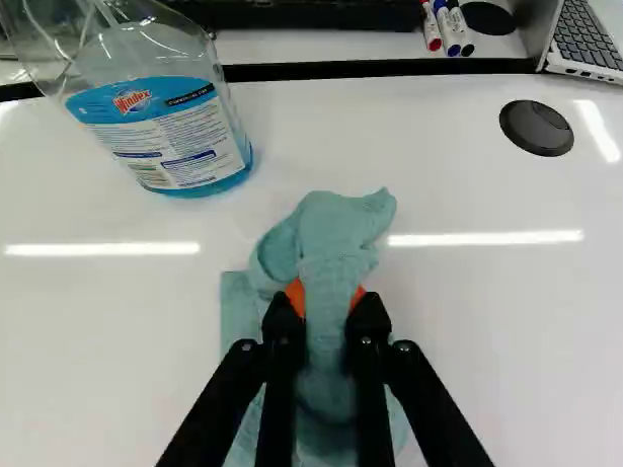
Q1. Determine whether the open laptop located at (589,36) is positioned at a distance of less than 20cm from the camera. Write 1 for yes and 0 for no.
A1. 0

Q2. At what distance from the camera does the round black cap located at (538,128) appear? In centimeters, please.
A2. 27.9

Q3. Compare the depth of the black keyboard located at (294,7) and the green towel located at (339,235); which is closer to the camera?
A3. green towel

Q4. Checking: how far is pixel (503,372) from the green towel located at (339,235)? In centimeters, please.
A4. 17.6

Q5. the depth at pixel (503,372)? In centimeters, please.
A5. 18.1

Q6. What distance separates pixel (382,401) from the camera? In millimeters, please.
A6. 93

